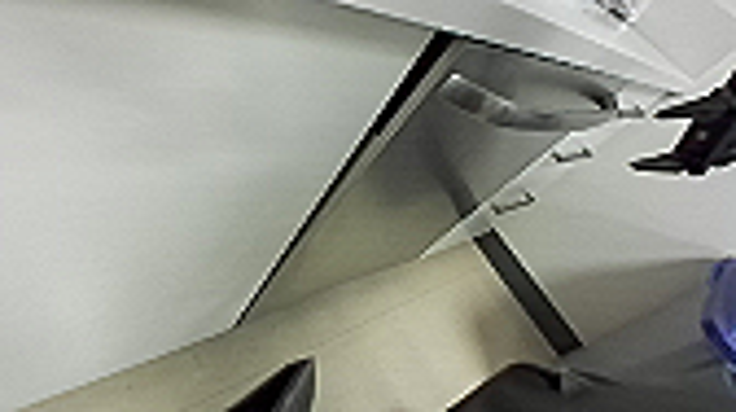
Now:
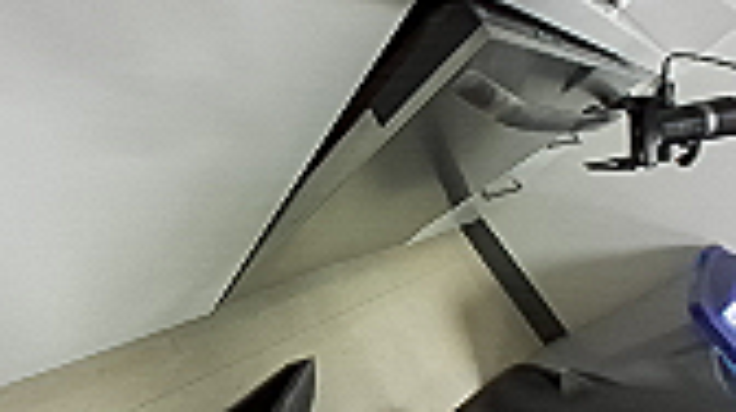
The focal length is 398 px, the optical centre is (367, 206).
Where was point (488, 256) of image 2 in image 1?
[501, 267]
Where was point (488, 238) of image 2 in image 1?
[501, 250]
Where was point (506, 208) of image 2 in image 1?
[519, 220]
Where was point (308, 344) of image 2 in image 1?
[325, 356]
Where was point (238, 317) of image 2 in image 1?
[257, 331]
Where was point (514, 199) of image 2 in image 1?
[527, 212]
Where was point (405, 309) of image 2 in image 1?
[419, 321]
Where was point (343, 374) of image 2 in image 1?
[359, 387]
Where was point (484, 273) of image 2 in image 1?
[497, 284]
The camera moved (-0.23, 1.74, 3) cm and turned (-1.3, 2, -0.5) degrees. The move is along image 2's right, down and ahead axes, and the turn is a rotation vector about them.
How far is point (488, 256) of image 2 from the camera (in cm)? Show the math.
Match in image 1: (501, 267)
Lens distortion: small
Without the rotation = (501, 267) rotated by (1.3, -2, 0.5) degrees = (485, 258)
Disparity in x = 485 − 488 = -3 px, too small to triangulate
Depth ≈ 159.5 cm
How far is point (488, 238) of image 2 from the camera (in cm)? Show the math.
Match in image 1: (501, 250)
Lens distortion: small
Without the rotation = (501, 250) rotated by (1.3, -2, 0.5) degrees = (485, 242)
Disparity in y = 242 − 238 = 4 px, too small to triangulate
Depth ≈ 157.8 cm
